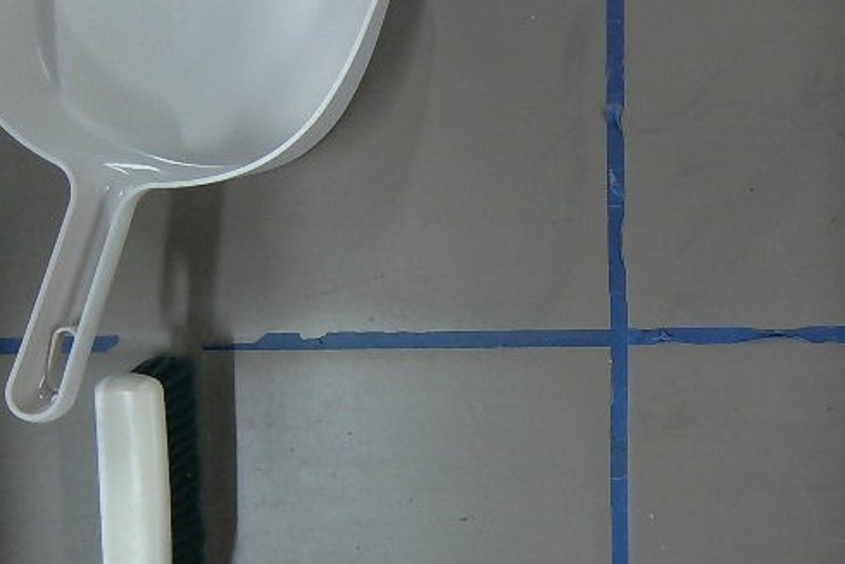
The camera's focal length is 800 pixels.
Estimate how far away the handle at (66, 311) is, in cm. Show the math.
Real span: about 12.7 cm
Edges: (32, 421), (107, 183)
Span in pixels = sqrt((107 - 32)^2 + (421 - 183)^2) = 250 px
Depth = focal length * real span / span in pixels = 800 * 12.7 / 250 = 40.6 cm
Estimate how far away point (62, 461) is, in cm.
49.4
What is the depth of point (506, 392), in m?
0.48
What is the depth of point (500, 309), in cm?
47.2
